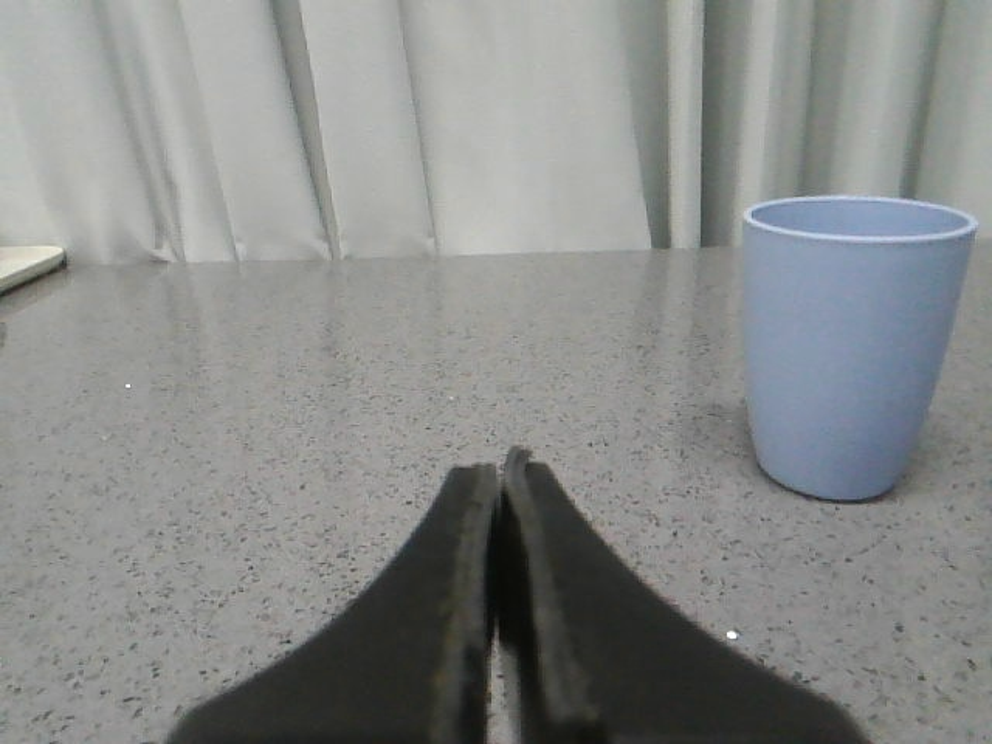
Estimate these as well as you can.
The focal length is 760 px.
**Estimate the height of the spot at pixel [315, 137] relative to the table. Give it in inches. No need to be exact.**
About 4 inches

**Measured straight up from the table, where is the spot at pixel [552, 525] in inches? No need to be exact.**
About 4 inches

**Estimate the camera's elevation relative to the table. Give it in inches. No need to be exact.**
About 6 inches

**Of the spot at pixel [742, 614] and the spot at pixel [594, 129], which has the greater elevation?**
The spot at pixel [594, 129]

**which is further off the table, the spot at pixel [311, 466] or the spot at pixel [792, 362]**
The spot at pixel [792, 362]

